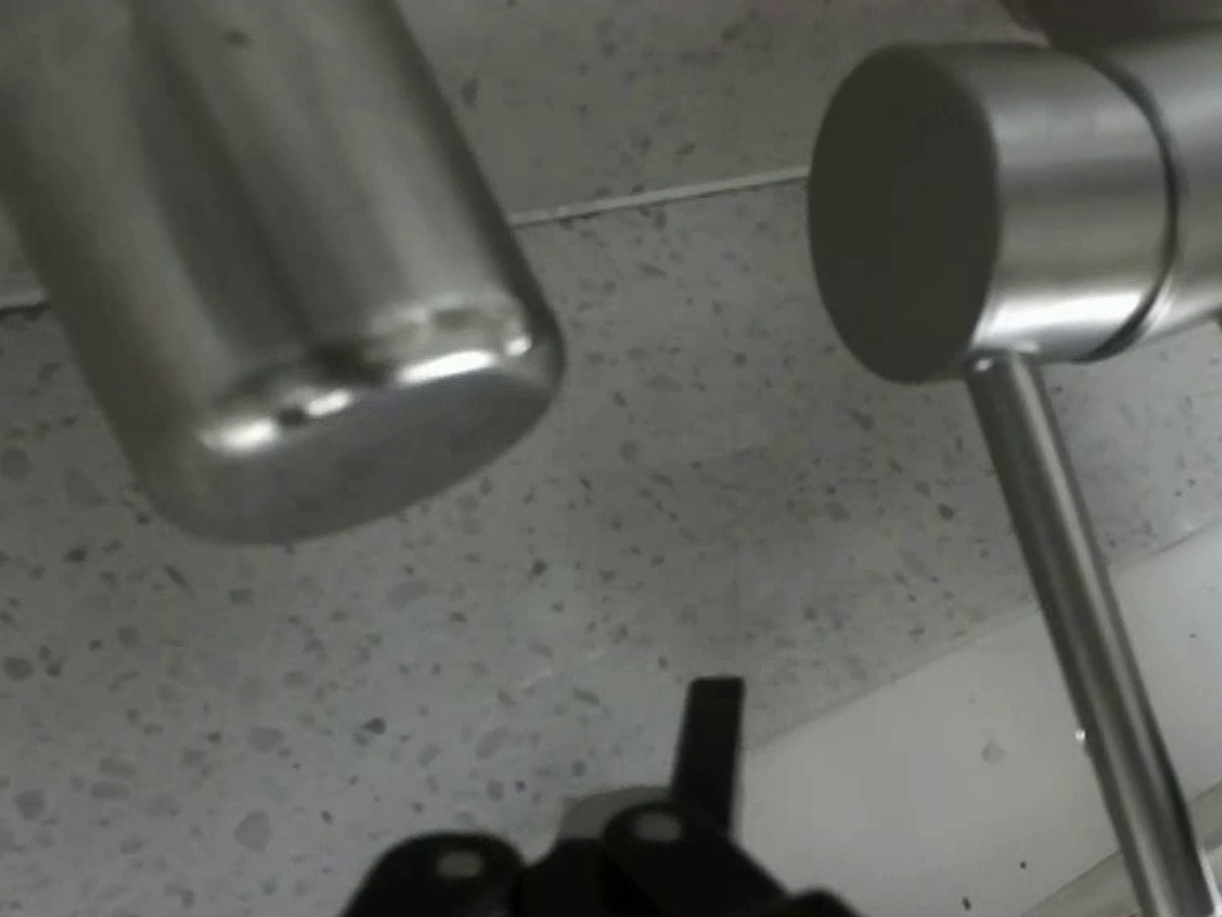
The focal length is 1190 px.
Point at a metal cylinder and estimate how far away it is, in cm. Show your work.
Pixel: (304, 312)
Opposite edges: (52, 304), (447, 111)
Apparent size = √((447 - 52)² + (304 - 111)²) = 440 px
Actual size ≈ 4.0 cm
Distance = focal length · actual size / apparent size = 1190 · 4.0 / 440 = 10.8 cm
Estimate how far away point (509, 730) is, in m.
0.178
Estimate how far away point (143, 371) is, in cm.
10.2
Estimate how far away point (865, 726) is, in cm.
20.9
